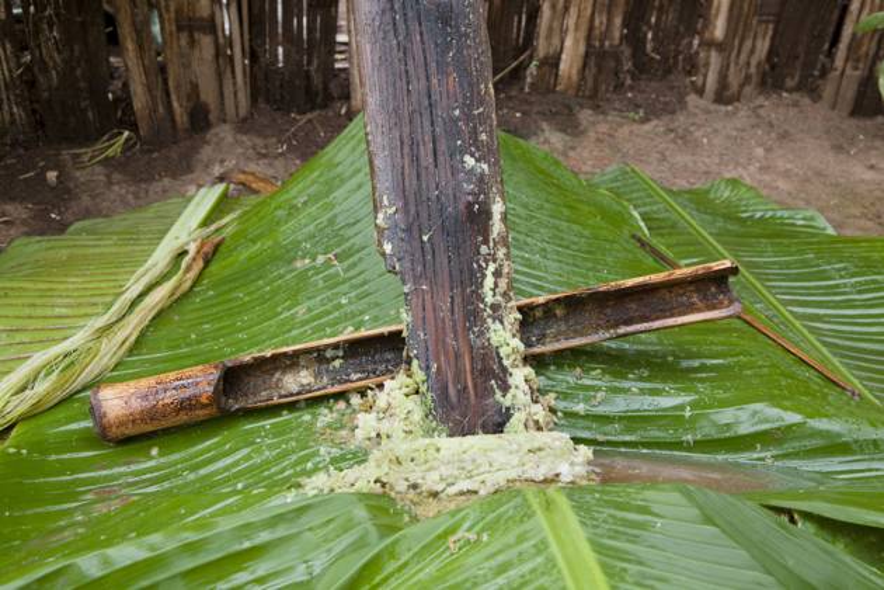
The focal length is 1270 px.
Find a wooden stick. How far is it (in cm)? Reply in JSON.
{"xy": [387, 351], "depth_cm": 106.2}
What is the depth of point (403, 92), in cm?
93.8
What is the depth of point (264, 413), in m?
1.09
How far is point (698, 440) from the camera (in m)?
1.09
